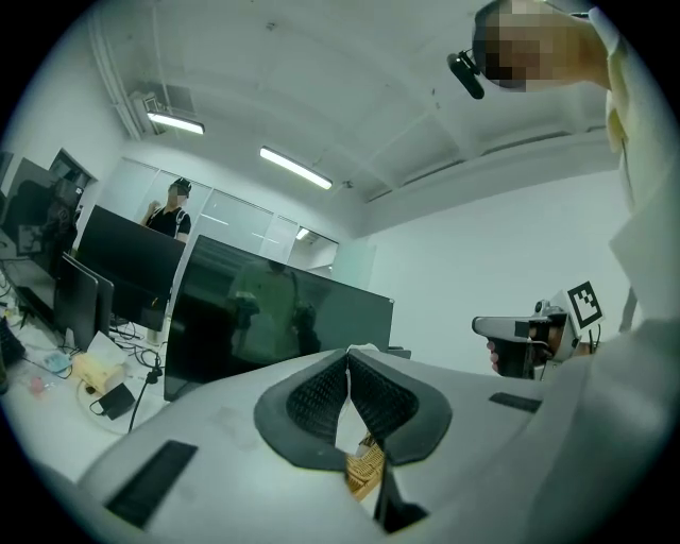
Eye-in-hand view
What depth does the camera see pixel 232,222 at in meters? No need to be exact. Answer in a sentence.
I'd estimate 2.3 meters.
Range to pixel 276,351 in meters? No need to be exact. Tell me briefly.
About 0.3 meters.
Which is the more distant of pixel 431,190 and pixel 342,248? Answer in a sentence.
Pixel 342,248 sits farther back.
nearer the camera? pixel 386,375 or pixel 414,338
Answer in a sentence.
Pretty sure it's pixel 386,375.
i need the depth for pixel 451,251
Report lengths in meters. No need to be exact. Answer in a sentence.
The depth is 1.6 meters.
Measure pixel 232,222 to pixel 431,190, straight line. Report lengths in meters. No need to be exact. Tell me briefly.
About 3.3 meters apart.
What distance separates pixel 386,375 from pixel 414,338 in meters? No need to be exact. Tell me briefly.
roughly 1.8 meters
